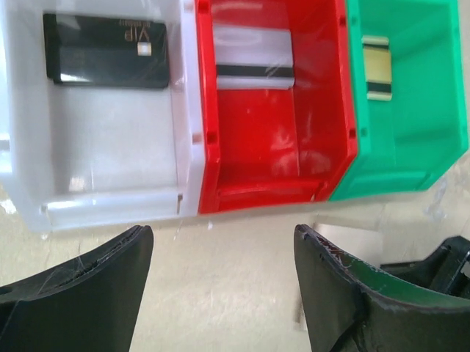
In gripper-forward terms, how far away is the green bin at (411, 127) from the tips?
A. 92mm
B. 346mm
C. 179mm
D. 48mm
C
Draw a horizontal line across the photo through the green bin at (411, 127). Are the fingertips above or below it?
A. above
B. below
B
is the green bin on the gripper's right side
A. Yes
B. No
A
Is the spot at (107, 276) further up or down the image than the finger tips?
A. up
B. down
B
